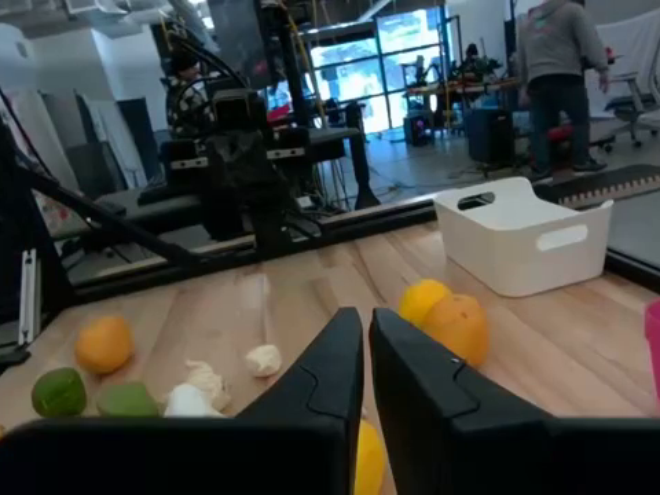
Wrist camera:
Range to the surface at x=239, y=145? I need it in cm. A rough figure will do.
Roughly 55 cm.

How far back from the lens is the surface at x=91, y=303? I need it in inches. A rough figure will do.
Roughly 29 in.

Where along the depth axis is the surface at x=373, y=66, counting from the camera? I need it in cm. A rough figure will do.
Roughly 438 cm.

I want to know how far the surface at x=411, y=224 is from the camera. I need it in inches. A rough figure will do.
Roughly 31 in.

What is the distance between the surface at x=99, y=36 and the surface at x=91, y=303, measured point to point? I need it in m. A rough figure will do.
Roughly 4.29 m.

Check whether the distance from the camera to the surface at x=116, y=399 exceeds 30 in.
No.

